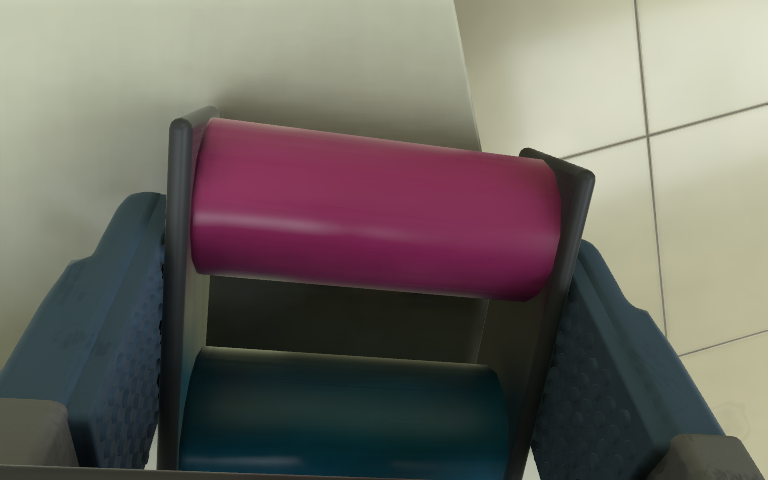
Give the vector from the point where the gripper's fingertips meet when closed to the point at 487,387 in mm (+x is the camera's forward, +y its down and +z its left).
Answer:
(2, 25, -29)

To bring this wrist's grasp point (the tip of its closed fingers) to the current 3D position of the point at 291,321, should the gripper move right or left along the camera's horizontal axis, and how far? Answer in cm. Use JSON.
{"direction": "left", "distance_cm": 1.9}

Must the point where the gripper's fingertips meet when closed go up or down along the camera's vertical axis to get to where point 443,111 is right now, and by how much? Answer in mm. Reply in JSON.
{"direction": "up", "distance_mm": 40}

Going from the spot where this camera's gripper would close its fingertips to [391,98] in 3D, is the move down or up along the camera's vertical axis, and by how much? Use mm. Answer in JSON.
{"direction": "up", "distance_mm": 43}

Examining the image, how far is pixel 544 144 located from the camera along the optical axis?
0.973 metres

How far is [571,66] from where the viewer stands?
3.082ft

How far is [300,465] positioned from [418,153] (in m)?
0.069

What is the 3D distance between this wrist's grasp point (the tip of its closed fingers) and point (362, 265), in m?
0.021

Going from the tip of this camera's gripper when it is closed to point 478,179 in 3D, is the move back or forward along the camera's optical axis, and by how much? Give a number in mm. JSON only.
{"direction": "back", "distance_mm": 19}

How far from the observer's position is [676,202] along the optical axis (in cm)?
103.5

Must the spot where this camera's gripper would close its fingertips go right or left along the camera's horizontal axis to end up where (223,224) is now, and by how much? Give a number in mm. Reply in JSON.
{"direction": "left", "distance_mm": 24}

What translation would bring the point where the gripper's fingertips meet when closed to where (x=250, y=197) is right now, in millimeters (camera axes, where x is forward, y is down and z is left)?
(-28, -17, 19)

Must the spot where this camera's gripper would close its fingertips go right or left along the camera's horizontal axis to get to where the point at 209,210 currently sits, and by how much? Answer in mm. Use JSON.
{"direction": "left", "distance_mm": 26}

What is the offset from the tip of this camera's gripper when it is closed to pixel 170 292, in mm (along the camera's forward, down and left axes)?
(-28, 0, 34)

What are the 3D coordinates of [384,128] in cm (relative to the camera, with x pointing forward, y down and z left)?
(13.5, -2.6, 0.0)

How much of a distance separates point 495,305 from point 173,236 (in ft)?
0.260

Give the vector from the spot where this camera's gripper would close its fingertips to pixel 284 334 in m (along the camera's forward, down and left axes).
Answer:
(0.017, 0.015, 0.021)

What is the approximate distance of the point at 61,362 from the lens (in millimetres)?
77

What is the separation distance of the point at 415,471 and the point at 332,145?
0.072 metres

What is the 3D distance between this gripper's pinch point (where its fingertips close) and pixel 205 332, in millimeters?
41
